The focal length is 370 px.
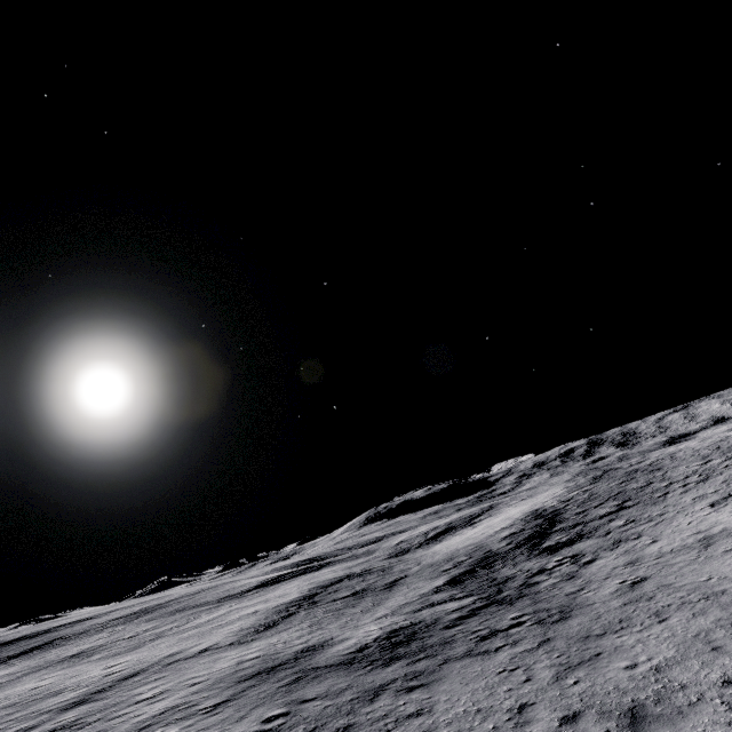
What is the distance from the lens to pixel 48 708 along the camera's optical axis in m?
18.0

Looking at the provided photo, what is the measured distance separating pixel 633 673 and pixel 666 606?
13.5ft

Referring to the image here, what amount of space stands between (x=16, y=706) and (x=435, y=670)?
25927 mm

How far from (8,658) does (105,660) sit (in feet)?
104

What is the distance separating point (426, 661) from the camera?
11586 millimetres

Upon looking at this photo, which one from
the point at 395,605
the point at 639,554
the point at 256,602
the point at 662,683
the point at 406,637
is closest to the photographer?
the point at 662,683

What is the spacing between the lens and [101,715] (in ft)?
47.5

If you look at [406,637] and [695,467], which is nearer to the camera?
[406,637]

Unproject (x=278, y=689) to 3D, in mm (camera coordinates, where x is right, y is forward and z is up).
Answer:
(-2929, 12250, -10814)

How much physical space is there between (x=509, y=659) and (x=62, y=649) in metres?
52.3

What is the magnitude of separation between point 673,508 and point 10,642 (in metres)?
84.4

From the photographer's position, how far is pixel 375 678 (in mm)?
11195

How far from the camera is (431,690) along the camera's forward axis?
379 inches

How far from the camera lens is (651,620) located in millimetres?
10375

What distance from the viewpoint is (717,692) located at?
22.4 feet

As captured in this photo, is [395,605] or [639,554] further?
[395,605]

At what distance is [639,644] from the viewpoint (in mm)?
9305

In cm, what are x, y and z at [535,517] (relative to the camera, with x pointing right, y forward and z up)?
(1460, 3145, -1302)

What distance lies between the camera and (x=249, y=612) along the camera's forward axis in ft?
94.3

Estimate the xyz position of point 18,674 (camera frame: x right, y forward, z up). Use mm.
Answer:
(-30646, 32312, -27213)

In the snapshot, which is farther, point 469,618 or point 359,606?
point 359,606

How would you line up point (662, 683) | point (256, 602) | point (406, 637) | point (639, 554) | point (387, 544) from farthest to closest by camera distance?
point (387, 544) > point (256, 602) > point (639, 554) > point (406, 637) > point (662, 683)

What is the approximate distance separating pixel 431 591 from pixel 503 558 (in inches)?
224
